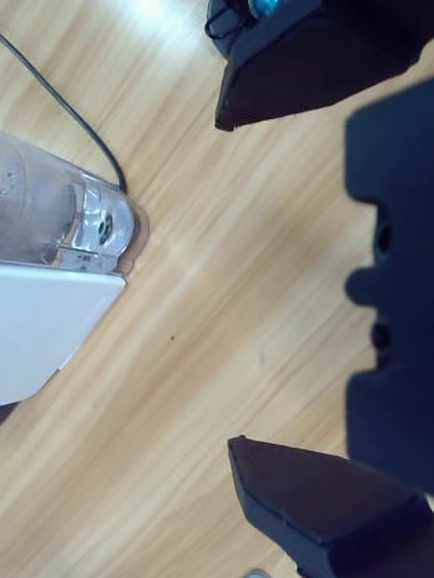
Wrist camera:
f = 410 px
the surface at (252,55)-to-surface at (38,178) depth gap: 0.21 m
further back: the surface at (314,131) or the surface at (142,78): the surface at (142,78)
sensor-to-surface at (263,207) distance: 0.36 m
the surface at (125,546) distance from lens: 0.40 m
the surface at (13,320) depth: 0.34 m
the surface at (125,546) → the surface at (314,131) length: 0.43 m
